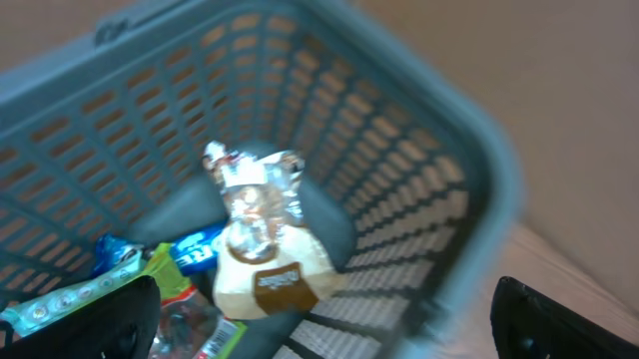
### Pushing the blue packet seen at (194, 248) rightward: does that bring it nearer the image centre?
yes

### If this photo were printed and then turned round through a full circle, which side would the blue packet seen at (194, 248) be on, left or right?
left

